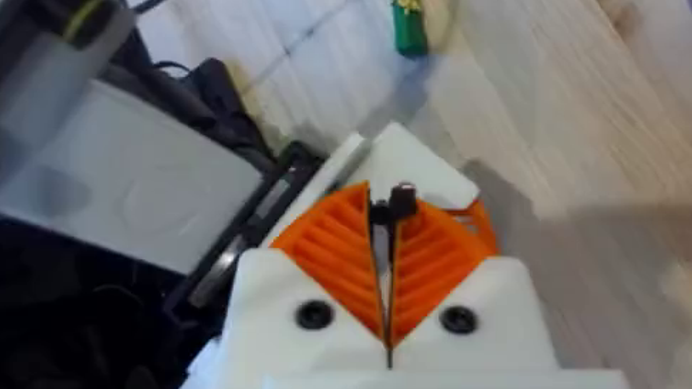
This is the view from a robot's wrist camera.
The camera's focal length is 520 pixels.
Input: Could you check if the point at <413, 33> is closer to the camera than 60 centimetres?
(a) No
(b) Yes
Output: b
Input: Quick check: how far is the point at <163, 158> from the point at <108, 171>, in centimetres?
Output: 2.0 centimetres
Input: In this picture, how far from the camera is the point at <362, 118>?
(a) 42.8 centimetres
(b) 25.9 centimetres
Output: a
